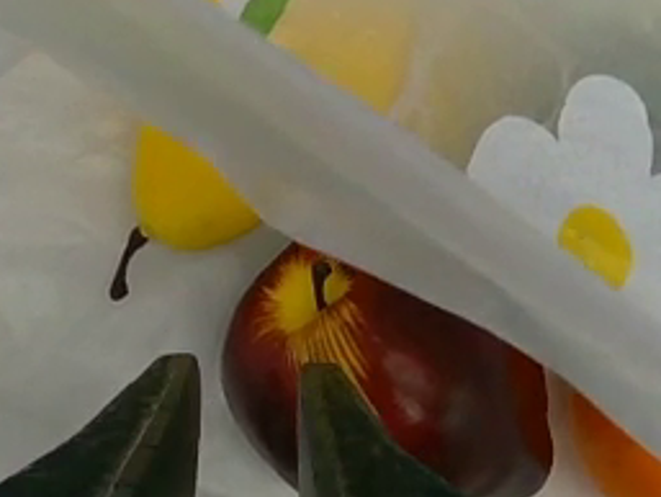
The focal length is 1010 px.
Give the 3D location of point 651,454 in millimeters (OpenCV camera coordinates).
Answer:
(84, 54, 265)

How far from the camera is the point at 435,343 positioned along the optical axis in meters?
0.243

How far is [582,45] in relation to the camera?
293 millimetres

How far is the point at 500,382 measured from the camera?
9.85 inches

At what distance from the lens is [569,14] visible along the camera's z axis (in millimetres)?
291

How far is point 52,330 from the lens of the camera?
0.897ft

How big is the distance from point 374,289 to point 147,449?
0.470 ft

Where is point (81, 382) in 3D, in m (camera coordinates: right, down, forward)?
(-0.069, 0.037, 0.276)

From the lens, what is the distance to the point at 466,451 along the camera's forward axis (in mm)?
245

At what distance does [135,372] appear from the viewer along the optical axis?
0.280 meters

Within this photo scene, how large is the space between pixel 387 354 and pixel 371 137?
2.04 inches

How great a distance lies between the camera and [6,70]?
27.3 centimetres

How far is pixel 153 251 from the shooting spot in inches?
11.07

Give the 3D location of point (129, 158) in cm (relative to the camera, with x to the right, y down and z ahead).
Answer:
(-5.6, -2.5, 27.9)
